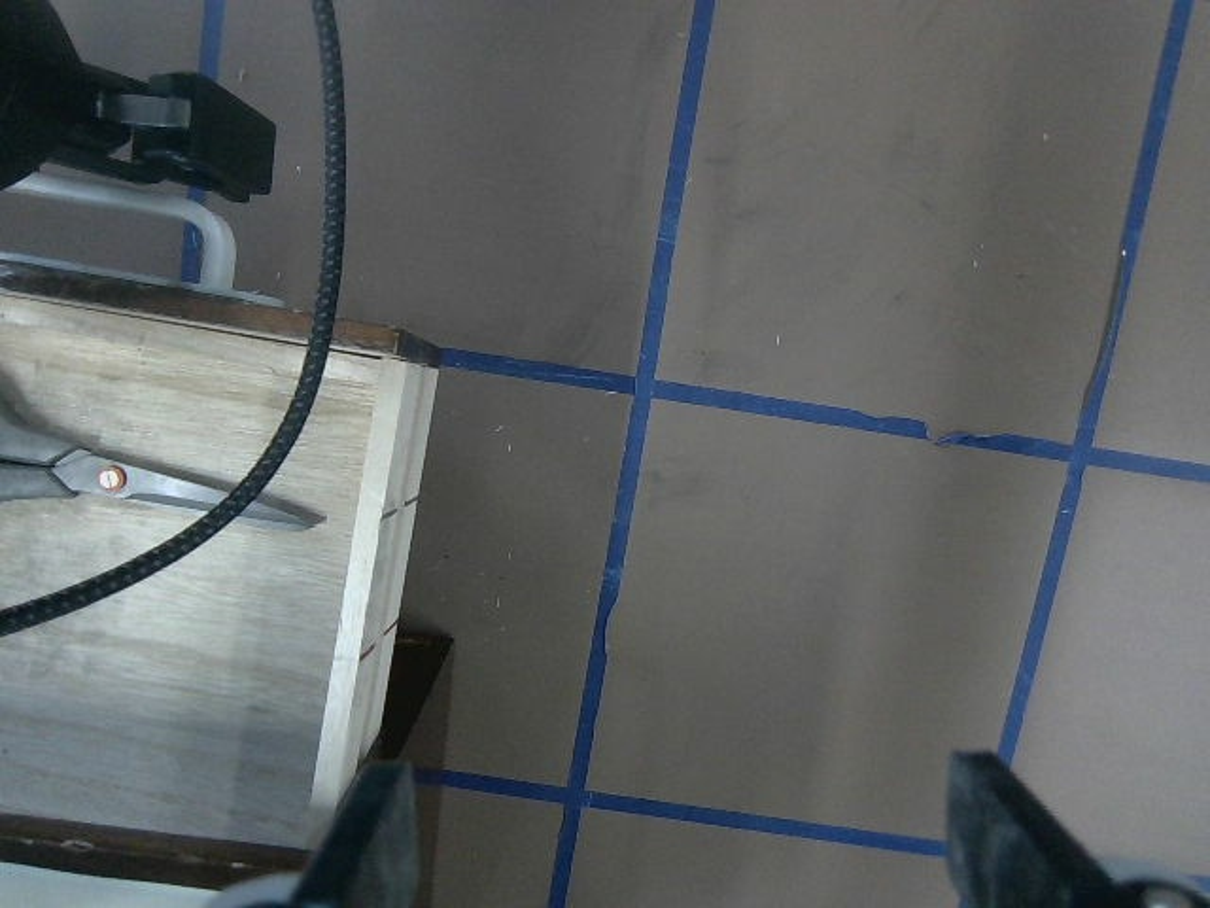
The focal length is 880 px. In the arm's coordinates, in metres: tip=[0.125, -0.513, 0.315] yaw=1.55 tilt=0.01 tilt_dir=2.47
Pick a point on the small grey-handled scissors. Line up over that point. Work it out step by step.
Small grey-handled scissors: pixel (44, 464)
Where the gripper would land: (633, 507)
Error right in the picture ≈ -0.238 m
Error up in the picture ≈ 0.041 m
Picture right, in the arm's axes = (cos(yaw), sin(yaw)) = (cos(1.55), sin(1.55)) = (0.021, 1.000)
Picture up, in the arm's axes = (-sin(yaw), cos(yaw)) = (-1.000, 0.021)
Move = error right × picture right + error up × picture up = -0.238 × (0.021, 1.000) + 0.041 × (-1.000, 0.021) = (-0.046, -0.237) m
New position = tip + move = (0.125, -0.513) + (-0.046, -0.237) = (0.079, -0.750) m
Length of the move = √((-0.046)² + (-0.237)²) = 0.241 m
Already lined up (within 0.02 m)? 0.241 ≥ 0.02, so no
